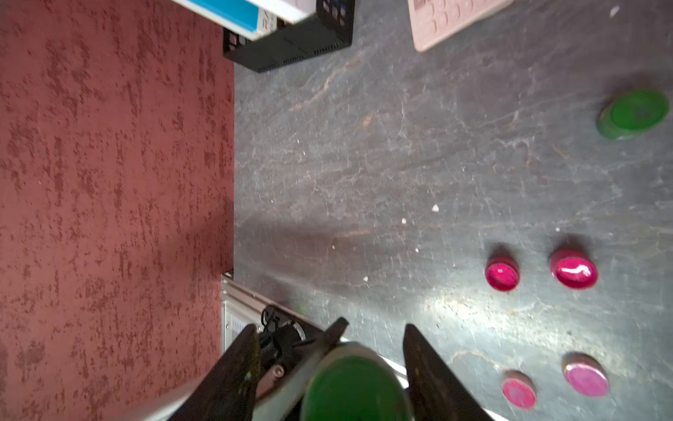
Query: The spot at pixel (55, 127) — depth, in centimetres? Round it.
Result: 42 centimeters.
Query: Estimate the true distance between the spot at pixel (55, 127) and the spot at pixel (219, 35). Answer in centimetres. Round it.
Result: 41 centimeters.
Query: The spot at pixel (577, 81) to the spot at pixel (467, 347), how far, in centimetres? Round it.
Result: 31 centimeters.
